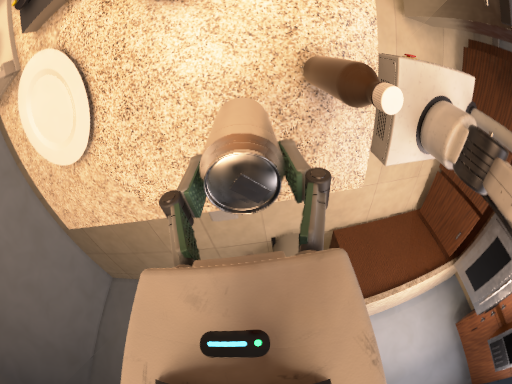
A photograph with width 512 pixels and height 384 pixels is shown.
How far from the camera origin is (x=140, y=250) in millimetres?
2217

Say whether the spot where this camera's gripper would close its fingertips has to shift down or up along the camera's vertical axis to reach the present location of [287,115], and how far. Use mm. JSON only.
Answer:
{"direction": "up", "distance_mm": 129}

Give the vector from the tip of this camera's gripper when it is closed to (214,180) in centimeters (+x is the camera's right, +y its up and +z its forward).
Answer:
(-1.6, -1.4, -3.3)

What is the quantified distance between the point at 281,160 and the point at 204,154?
5.0 centimetres

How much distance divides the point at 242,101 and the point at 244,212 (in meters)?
0.111

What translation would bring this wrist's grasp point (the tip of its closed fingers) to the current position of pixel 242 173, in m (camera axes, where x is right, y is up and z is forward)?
(0.001, -0.010, -0.035)

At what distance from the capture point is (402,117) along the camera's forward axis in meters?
0.381

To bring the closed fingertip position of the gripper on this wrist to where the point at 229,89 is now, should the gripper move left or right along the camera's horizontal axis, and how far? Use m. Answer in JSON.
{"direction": "left", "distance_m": 0.039}

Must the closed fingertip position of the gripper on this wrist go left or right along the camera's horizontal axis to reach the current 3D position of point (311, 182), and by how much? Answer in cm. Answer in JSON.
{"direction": "right", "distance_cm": 4.1}

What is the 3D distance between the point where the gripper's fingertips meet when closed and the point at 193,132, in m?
0.270

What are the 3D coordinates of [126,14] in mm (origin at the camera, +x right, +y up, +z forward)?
(-235, 323, 203)

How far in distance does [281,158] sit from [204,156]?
0.163 feet

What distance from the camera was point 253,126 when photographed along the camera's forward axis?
13.0cm

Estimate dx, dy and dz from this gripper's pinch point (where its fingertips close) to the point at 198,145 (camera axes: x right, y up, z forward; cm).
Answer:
(-11.1, 7.6, 24.2)

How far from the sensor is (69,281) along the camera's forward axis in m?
1.812

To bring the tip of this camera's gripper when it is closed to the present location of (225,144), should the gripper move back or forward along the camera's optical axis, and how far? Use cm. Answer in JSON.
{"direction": "back", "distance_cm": 4.1}

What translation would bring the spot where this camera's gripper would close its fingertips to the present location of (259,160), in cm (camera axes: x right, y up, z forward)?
(1.2, -0.3, -4.0)

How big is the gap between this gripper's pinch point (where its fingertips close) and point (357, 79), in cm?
15.5

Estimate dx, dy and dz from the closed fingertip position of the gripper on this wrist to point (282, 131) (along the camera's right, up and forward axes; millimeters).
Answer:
(64, 102, 235)

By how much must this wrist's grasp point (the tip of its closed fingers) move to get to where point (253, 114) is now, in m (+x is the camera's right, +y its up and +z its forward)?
(0.008, 0.041, -0.004)
